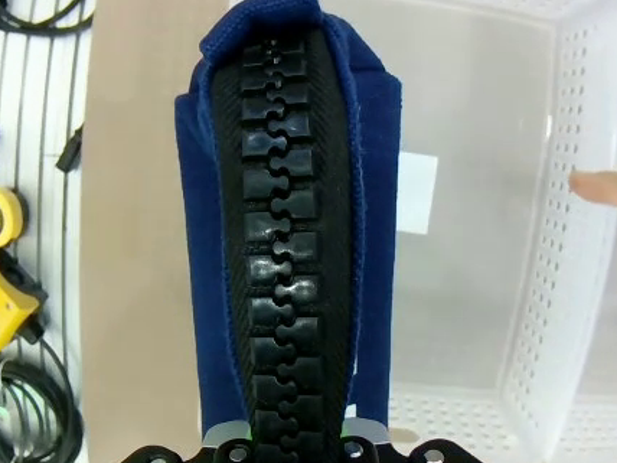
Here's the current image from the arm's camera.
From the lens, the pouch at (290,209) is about 9 cm away.
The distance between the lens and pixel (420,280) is 34 cm.
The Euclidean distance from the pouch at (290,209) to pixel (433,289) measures 26 cm.
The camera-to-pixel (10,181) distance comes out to 49 cm.
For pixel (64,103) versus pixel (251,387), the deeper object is pixel (64,103).
